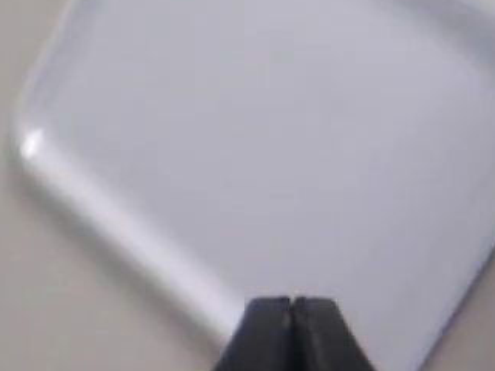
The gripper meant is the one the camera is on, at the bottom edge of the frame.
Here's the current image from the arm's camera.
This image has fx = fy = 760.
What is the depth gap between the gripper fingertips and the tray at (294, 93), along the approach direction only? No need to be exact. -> 28 cm forward.
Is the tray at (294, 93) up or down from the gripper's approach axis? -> Down.
